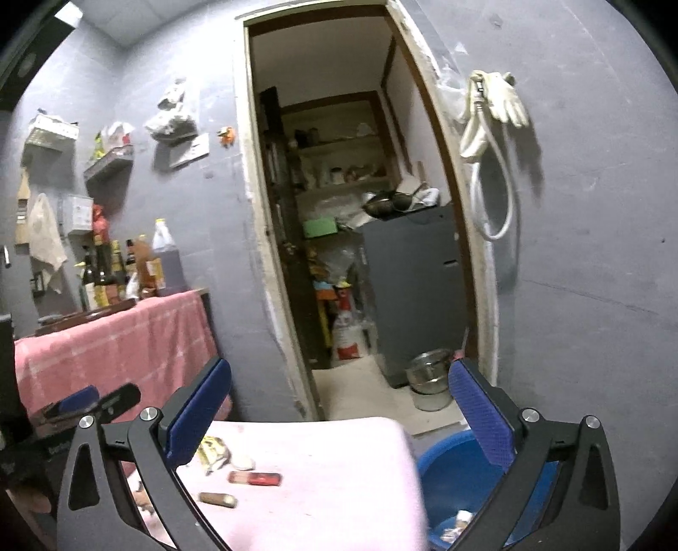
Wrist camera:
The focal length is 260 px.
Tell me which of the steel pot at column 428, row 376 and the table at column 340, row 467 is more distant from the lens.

In this photo, of the steel pot at column 428, row 376 and the table at column 340, row 467, the more distant one is the steel pot.

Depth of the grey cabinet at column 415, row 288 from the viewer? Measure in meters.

The grey cabinet at column 415, row 288 has a depth from the camera of 1.189 meters.

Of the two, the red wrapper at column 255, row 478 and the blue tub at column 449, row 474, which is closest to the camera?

Between the red wrapper at column 255, row 478 and the blue tub at column 449, row 474, the one closer to the camera is the red wrapper.

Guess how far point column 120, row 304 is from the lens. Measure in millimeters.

Point column 120, row 304 sits 451 millimeters from the camera.

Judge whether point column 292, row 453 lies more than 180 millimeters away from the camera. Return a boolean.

true

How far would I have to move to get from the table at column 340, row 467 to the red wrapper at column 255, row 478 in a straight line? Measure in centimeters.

Taking depth into account, the table at column 340, row 467 and the red wrapper at column 255, row 478 are 12.3 centimeters apart.

